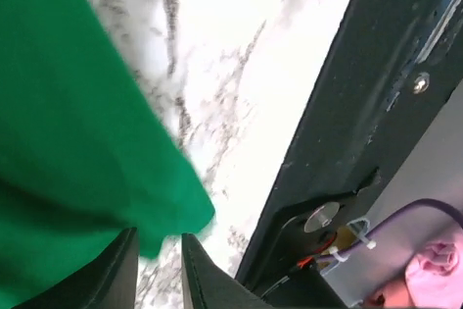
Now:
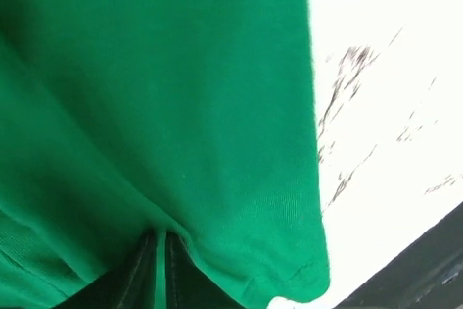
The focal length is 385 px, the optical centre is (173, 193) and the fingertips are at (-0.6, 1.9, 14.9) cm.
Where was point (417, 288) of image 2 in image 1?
[362, 127]
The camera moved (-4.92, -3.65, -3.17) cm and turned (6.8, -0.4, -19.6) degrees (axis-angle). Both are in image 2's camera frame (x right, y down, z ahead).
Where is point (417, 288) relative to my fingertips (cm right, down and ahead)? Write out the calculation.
In image 1: (362, 127)
Lens distortion: small
Corrected for the turn = (362, 127) rotated by (-6.8, 0.4, 19.6) degrees = (368, 240)
Disparity in x = 368 - 417 = -49 px
Pixels from centre = 368 - 173 = 195 px
Depth = (focal length * move right - pixels from centre * move ahead) / disparity = (385 * (-4.92) - 195 * (-3.17)) / (-49) = (-1894.2 - (-618.15)) / (-49) = -1276.05 / (-49) = 26.0 cm
Right of the camera ~ 16.7 cm
Down from the camera ~ 6.5 cm
Offset = (right, down, depth) - fingertips = (16.7, 6.5, 26.0) - (-0.6, 1.9, 14.9) = (17.3, 4.6, 11.1) cm
Is that point where the fingertips would close? no
